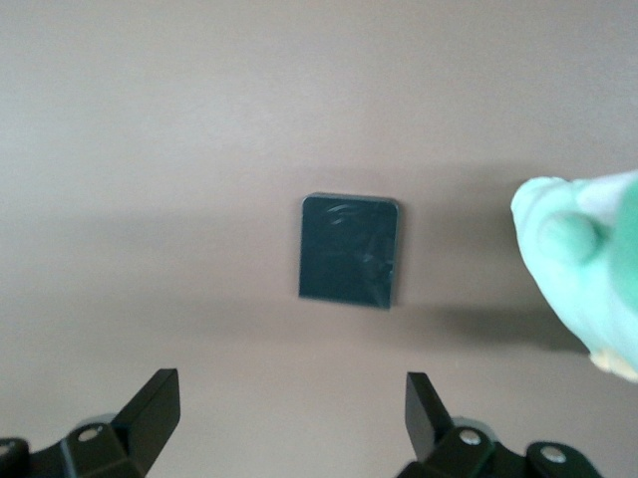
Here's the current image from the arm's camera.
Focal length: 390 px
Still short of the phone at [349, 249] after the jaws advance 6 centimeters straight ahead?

yes

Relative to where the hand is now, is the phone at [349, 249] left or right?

The lateral correction needed for the phone at [349, 249] is to the right.

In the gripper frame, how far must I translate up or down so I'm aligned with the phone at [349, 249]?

In the tool frame, the up-or-down offset from the tool line to the phone at [349, 249] is 3.7 centimeters up.

